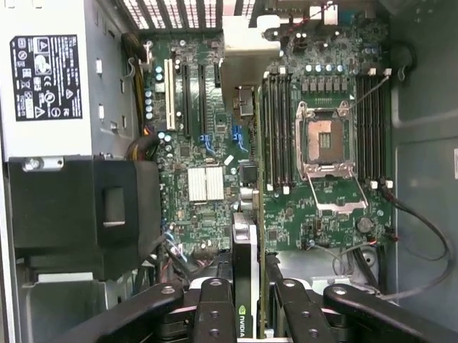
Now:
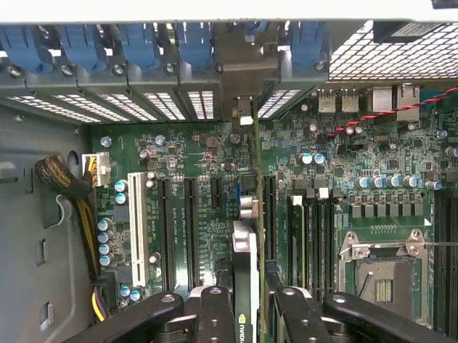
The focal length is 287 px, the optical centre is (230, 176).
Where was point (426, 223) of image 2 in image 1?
[351, 98]
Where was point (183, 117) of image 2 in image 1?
[197, 25]
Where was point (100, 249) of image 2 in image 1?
[146, 108]
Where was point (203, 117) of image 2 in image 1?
[209, 25]
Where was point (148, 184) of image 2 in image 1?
[176, 67]
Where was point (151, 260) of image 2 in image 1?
[178, 114]
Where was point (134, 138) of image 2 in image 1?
[167, 42]
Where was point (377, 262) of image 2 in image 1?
[320, 120]
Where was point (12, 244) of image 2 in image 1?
[113, 68]
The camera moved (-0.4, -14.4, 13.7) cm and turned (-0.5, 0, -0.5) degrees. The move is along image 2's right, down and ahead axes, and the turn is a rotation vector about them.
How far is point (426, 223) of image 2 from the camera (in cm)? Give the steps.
In image 1: (351, 98)
Lens distortion: small
Corrected for the turn = (351, 98) rotated by (0.5, 0, 0.5) degrees = (352, 96)
Disparity in y = 96 - 223 = -127 px
Pixels from centre = 96 - 176 = -80 px
Depth = (focal length × move down - pixels from centre × move ahead) / disparity = (287 × (-14.4) - (-80) × 13.7) / (-127) = (-4132.8 - (-1096)) / (-127) = -3036.8 / (-127) = 23.9 cm
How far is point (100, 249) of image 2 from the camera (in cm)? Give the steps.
In image 1: (146, 108)
Lens distortion: small
Corrected for the turn = (146, 108) rotated by (0.5, 0, 0.5) degrees = (146, 105)
Disparity in y = 105 - 249 = -144 px
Pixels from centre = 105 - 176 = -71 px
Depth = (focal length × move down - pixels from centre × move ahead) / disparity = (287 × (-14.4) - (-71) × 13.7) / (-144) = (-4132.8 - (-972.7)) / (-144) = -3160.1 / (-144) = 21.9 cm
